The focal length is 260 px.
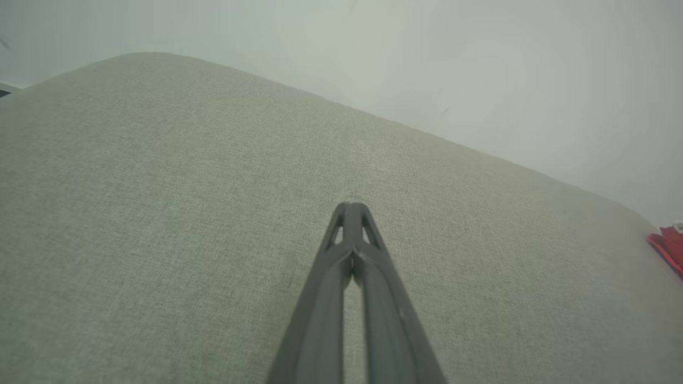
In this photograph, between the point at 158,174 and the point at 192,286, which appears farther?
the point at 158,174

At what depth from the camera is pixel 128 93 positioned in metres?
0.266

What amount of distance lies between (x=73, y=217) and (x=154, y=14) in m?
0.570

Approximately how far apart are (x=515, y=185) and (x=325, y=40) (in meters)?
0.450

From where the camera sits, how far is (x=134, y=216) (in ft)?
0.552

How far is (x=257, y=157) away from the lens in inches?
9.43

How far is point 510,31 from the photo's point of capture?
49.6 cm

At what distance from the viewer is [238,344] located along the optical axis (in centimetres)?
13.8

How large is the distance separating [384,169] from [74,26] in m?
0.761

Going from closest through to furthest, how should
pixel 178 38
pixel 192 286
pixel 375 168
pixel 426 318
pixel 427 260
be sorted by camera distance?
1. pixel 192 286
2. pixel 426 318
3. pixel 427 260
4. pixel 375 168
5. pixel 178 38

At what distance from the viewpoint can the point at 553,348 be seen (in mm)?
191

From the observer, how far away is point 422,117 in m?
0.613

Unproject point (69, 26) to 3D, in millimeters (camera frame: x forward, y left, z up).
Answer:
(518, 601, 387)

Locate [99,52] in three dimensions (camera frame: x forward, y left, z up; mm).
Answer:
(549, 551, 341)

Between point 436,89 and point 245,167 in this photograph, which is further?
point 436,89

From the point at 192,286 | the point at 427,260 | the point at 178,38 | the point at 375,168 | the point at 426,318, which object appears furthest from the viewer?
the point at 178,38

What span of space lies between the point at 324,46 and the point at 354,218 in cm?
55.0

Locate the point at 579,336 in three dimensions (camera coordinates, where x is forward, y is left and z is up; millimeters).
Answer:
(206, -198, -113)

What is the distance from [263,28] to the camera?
51.6 centimetres

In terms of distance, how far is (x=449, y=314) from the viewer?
184mm

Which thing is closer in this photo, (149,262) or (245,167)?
(149,262)

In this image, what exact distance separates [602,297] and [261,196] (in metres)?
0.344

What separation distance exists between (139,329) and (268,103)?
27.8 centimetres
